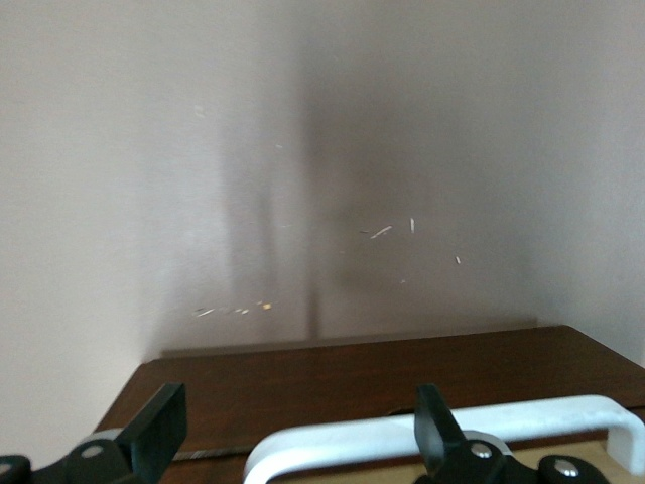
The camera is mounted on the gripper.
1. What's the distance from my viewpoint to the spot at (486, 409)? No need to be exact.
16 cm.
2. white handle visible? Write 1 for yes and 0 for no.
1
3. Compute the depth of the spot at (499, 136) in camera coordinates. No need to be exact.
29 cm.
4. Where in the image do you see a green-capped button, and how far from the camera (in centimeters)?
I don't see any green-capped button in this image.
